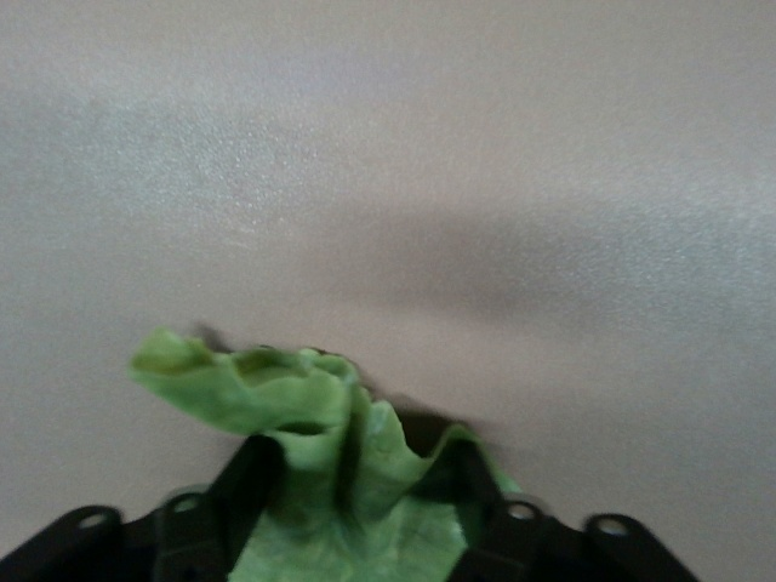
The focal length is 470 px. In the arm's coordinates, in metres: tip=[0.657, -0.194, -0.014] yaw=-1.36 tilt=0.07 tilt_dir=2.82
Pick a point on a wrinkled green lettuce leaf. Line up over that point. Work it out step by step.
Wrinkled green lettuce leaf: pixel (321, 467)
Spot straight below the gripper: (362, 473)
Offset right in the picture ≈ -0.007 m
Offset up in the picture ≈ 0.019 m
Picture right, in the arm's axes = (cos(yaw), sin(yaw)) = (cos(-1.36), sin(-1.36)) = (0.209, -0.978)
Picture up, in the arm's axes = (-sin(yaw), cos(yaw)) = (0.978, 0.209)
Move = offset right × picture right + offset up × picture up = -0.007 × (0.209, -0.978) + 0.019 × (0.978, 0.209) = (0.017, 0.011) m
New position = tip + move = (0.657, -0.194) + (0.017, 0.011) = (0.674, -0.183) m
Distance to move = √(0.017² + 0.011²) = 0.02025 m
Lined up to begin with (within 0.02 m)? 0.02025 ≥ 0.02, so no
